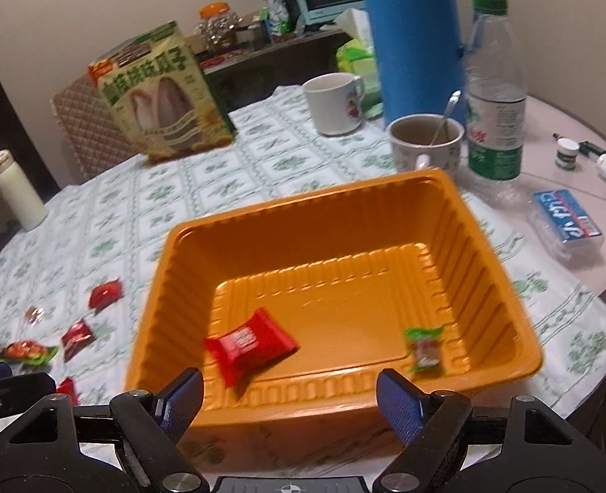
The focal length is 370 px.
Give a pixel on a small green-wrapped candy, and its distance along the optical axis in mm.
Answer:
(424, 347), 257 mm

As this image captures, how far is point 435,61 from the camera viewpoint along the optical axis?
1.374 ft

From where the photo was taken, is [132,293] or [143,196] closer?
[132,293]

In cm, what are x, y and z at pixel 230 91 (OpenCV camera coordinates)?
(-28.8, -64.0, 141.7)

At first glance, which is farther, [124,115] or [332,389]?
[124,115]

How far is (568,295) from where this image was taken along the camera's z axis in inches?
9.99

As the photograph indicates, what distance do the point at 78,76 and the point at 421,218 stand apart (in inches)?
57.84

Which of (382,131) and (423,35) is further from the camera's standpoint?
(382,131)

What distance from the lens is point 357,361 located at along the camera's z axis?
277 millimetres

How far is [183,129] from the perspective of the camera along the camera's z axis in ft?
2.034

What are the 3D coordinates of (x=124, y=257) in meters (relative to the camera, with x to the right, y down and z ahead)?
(-0.240, 0.010, 0.463)

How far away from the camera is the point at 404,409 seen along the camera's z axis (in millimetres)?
100

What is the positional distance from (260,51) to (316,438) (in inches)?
45.52

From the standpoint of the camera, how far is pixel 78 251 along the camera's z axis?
51.4 cm

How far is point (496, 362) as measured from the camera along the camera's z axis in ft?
0.705

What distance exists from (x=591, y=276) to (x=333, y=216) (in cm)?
26.3

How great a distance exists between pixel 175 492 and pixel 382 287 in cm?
29.1

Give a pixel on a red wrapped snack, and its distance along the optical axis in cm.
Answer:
(249, 342), 28.0 cm

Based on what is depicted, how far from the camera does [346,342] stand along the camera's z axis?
0.292 m
